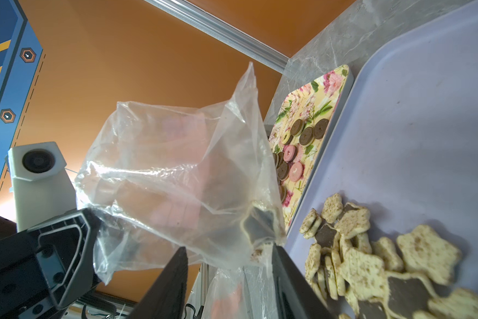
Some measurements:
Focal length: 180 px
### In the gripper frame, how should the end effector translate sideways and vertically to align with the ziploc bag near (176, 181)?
Left: 3.4 centimeters and up: 2.2 centimeters

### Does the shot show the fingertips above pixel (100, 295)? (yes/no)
Yes

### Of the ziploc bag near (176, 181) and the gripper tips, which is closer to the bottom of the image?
The gripper tips

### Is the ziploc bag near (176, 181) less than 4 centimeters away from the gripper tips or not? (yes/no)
No

